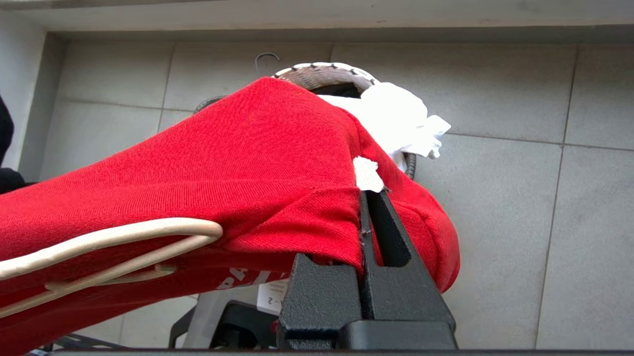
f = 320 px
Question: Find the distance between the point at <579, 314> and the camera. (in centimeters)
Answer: 70.2 centimeters.

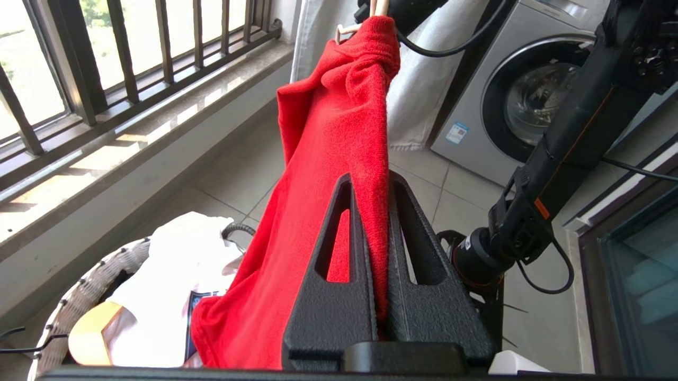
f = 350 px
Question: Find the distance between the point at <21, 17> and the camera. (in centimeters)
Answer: 67.7 centimeters.

